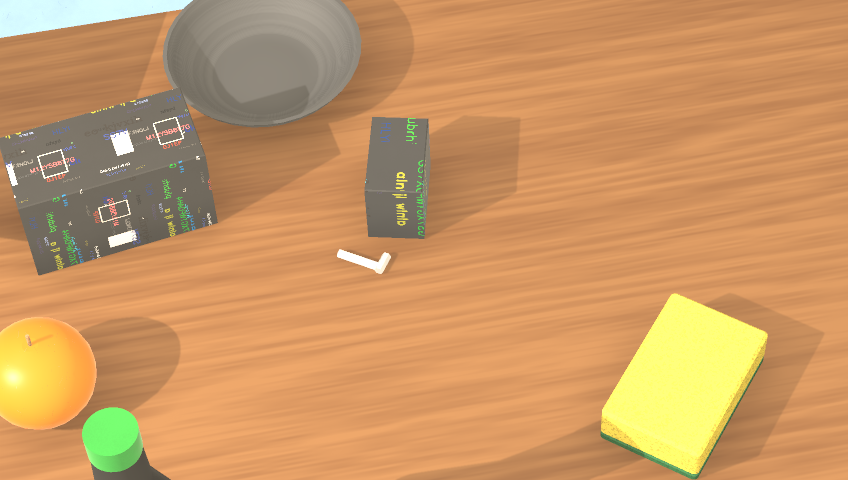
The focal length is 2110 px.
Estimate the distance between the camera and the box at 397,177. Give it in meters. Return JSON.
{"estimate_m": 1.44}
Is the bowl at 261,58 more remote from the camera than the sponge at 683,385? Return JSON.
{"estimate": true}
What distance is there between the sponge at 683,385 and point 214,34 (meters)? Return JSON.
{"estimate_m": 0.46}
